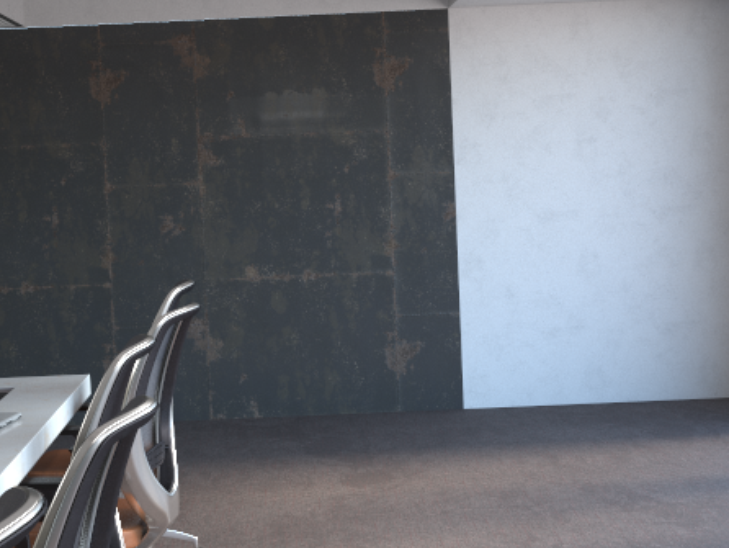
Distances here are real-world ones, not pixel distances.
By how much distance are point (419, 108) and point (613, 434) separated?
2.37m

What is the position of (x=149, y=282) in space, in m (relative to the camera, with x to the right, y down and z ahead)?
(-1.37, 0.05, 9.16)

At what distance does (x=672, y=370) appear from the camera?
9.41 meters

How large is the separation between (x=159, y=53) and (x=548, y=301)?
2.93 metres

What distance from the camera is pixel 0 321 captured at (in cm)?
912

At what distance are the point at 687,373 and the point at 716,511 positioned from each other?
9.64 feet

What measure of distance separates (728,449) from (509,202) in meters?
2.21

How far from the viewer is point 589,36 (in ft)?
30.2

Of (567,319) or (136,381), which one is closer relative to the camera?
(136,381)

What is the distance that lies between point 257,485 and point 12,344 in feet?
8.37

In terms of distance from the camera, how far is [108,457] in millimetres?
2969

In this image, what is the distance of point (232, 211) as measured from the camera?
9.16 m

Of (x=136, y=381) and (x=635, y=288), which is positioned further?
(x=635, y=288)

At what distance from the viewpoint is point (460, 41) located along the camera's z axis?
9.16m

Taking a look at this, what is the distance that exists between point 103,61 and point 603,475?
4046 mm

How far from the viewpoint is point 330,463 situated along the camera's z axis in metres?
7.79

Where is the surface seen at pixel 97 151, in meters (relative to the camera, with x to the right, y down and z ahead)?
(-1.69, -0.78, 9.08)

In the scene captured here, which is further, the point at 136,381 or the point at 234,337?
the point at 234,337

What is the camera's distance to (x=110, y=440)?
2.62 m

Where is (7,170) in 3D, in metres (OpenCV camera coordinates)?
(-2.27, -0.65, 9.05)

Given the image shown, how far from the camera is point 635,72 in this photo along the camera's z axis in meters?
9.24
